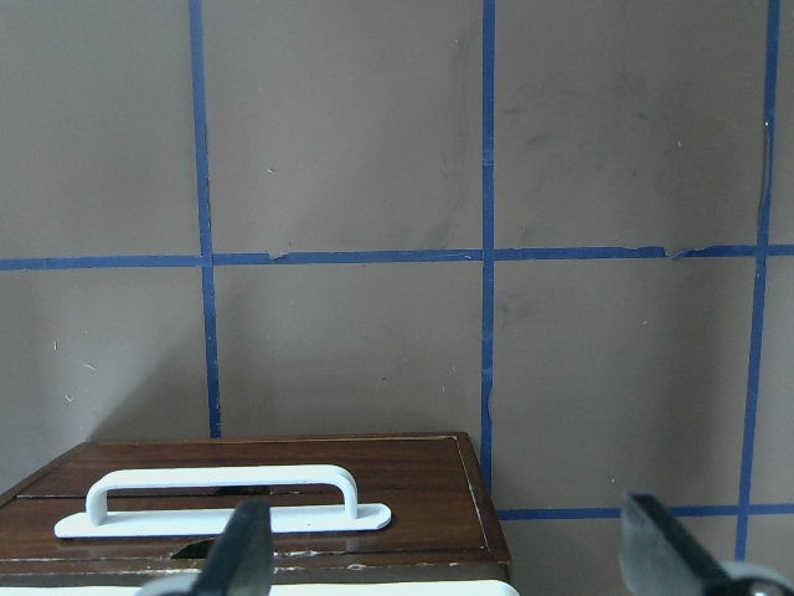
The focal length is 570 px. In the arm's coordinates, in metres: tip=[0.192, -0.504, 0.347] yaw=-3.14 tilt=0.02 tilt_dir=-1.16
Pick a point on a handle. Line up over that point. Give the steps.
Handle: pixel (223, 477)
Going straight down, the gripper lands at: (418, 335)
Gap right in the picture ≈ -0.125 m
Gap up in the picture ≈ -0.065 m
Picture right, in the arm's axes = (cos(yaw), sin(yaw)) = (cos(-3.14), sin(-3.14)) = (-1.000, -0.002)
Picture up, in the arm's axes = (-sin(yaw), cos(yaw)) = (0.002, -1.000)
Move = gap right × picture right + gap up × picture up = -0.125 × (-1.000, -0.002) + (-0.065) × (0.002, -1.000) = (0.125, 0.065) m
Target = tip + move = (0.192, -0.504) + (0.125, 0.065) = (0.317, -0.439) m
Length of the move = √(0.125² + 0.065²) = 0.141 m
Lined up already (within 0.02 m)? 0.141 ≥ 0.02, so no
